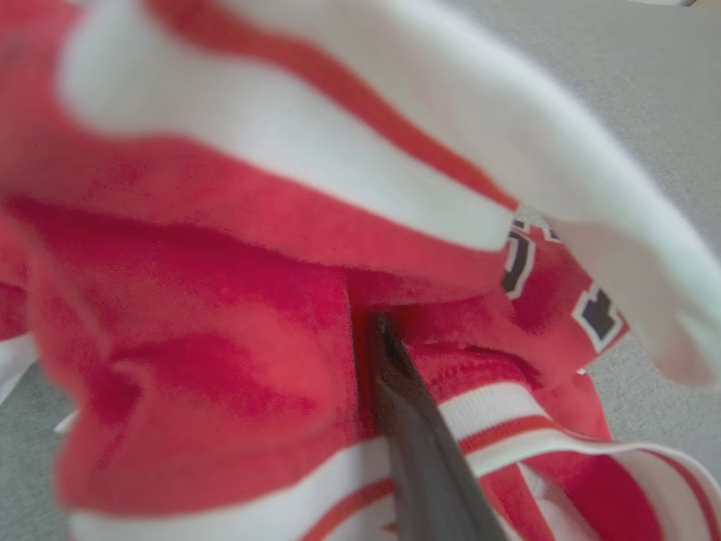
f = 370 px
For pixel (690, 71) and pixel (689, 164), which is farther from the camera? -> Pixel (690, 71)
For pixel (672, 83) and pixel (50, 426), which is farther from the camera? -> Pixel (672, 83)
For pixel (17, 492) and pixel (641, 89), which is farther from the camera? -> Pixel (641, 89)
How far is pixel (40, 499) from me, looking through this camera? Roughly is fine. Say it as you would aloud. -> One hundred ten millimetres
